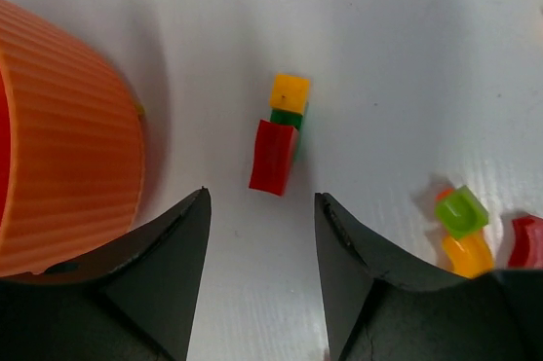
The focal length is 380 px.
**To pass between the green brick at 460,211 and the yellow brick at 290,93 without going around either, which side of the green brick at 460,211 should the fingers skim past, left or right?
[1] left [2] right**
1

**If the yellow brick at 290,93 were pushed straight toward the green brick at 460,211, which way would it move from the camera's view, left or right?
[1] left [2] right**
2

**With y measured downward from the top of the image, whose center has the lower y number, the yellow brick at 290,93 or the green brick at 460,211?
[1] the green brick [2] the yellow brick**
2

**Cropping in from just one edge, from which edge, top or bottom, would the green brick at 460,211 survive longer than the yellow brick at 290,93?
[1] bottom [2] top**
2

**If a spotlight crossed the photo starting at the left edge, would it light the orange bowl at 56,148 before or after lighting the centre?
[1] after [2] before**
2

